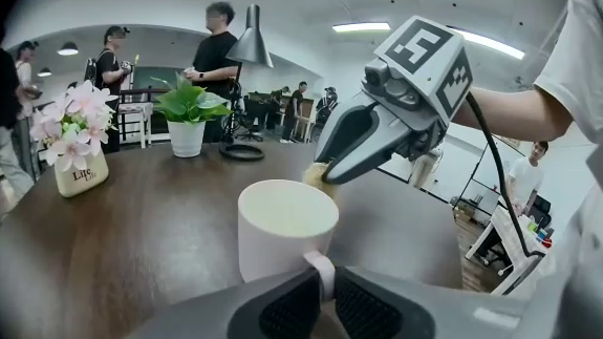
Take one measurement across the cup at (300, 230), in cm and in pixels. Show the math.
True size ≈ 6.5 cm
Endpoints: (238, 230), (334, 230)
Size in the image = 334 - 238 = 96 px
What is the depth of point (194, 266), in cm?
13.3
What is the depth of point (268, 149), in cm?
59.9
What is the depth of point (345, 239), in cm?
24.4
